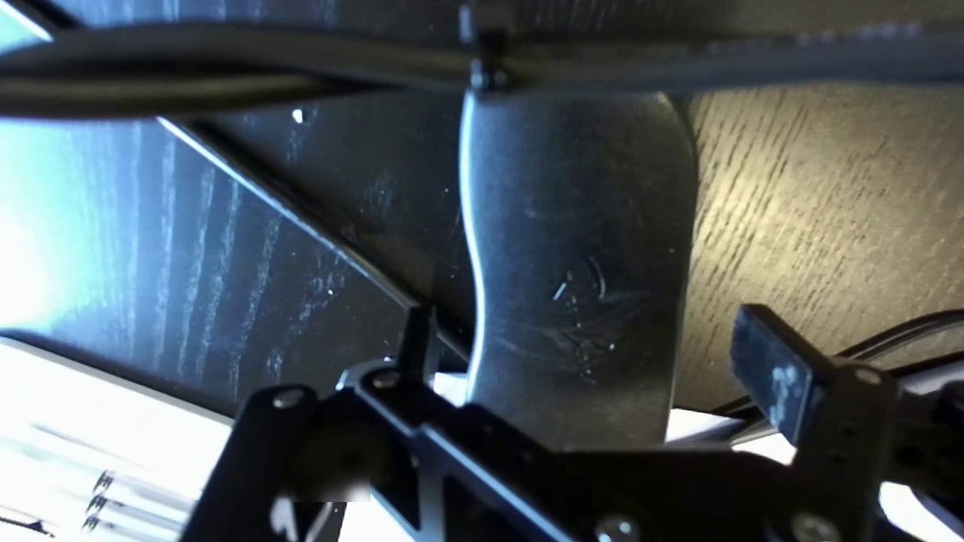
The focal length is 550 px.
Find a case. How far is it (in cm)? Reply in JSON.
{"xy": [581, 241], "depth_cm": 16.3}
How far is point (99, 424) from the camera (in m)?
0.25
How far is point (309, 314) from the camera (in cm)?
23.0
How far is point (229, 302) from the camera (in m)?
0.23
